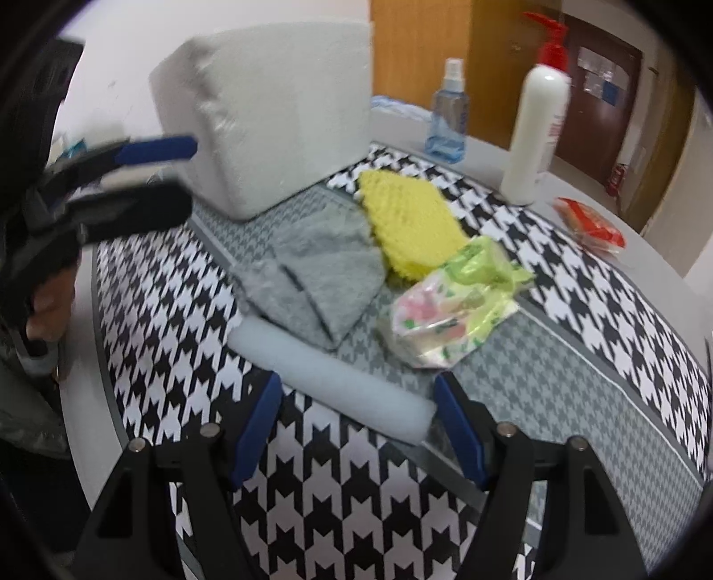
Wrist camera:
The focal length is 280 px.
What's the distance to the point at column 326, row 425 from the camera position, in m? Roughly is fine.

0.10 m

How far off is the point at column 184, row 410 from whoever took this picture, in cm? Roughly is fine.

10 cm

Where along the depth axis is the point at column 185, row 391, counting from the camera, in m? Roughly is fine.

0.11 m

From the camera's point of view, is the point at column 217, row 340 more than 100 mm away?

yes

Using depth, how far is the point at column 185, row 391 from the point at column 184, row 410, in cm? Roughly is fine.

1 cm

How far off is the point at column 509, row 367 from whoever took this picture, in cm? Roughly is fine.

12 cm

